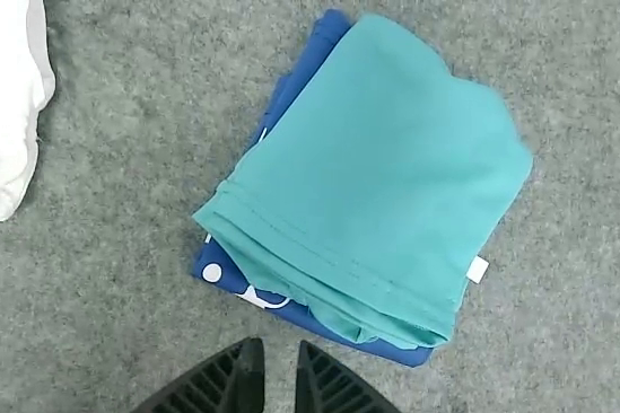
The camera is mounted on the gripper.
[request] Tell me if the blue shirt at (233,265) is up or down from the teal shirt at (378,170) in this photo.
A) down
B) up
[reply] A) down
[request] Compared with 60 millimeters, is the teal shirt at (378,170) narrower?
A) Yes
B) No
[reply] B) No
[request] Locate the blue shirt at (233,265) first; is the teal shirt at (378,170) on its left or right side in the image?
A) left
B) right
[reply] B) right
